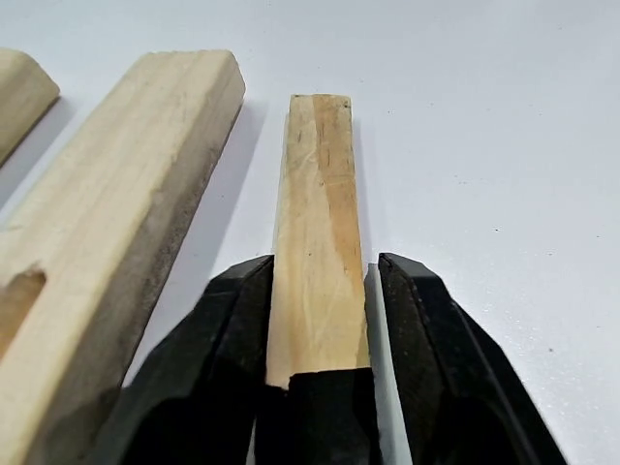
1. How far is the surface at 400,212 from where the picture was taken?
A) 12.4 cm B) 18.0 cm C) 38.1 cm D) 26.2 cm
A) 12.4 cm
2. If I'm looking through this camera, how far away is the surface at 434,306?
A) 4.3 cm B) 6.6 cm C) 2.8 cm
B) 6.6 cm
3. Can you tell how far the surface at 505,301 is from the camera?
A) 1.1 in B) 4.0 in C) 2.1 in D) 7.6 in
B) 4.0 in
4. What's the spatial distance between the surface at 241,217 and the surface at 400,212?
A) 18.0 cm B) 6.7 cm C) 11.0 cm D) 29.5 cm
B) 6.7 cm
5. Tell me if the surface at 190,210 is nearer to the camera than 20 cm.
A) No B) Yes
B) Yes
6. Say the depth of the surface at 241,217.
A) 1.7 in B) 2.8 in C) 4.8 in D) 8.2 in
C) 4.8 in
